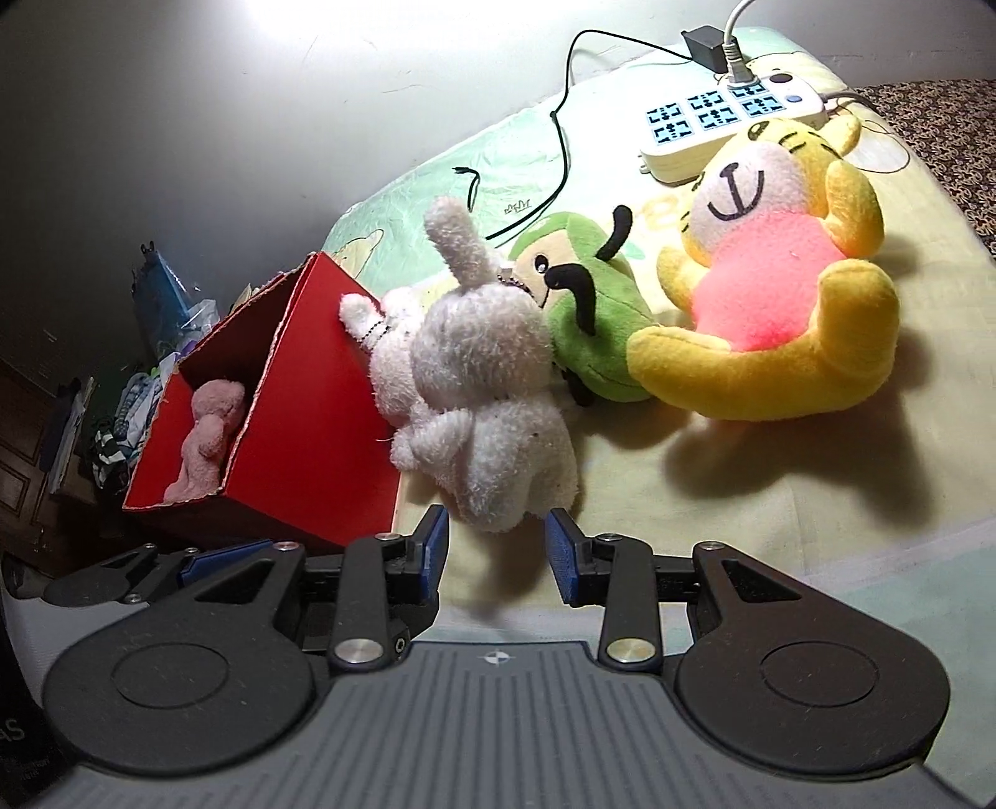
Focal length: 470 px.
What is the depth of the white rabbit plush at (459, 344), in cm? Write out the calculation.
True span ≈ 16.4 cm
Endpoints: (431, 206), (498, 532)
Apparent span = √((498 − 431)² + (532 − 206)²) = 333 px
Depth = focal length × true span ÷ apparent span = 470 × 16.4 ÷ 333 = 23.1 cm
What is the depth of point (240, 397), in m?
0.42
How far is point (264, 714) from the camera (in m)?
0.04
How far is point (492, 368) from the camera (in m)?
0.21
